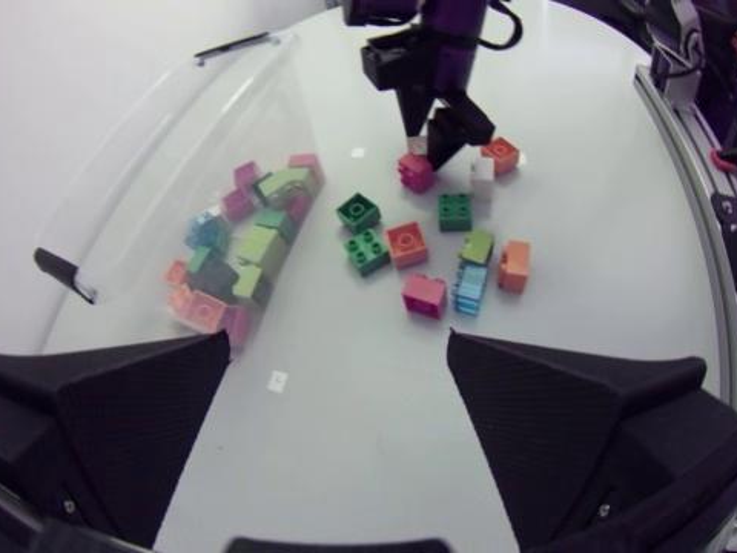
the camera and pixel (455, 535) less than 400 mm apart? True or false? true
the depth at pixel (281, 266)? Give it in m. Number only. 0.347
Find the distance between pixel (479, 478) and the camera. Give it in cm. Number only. 21.8
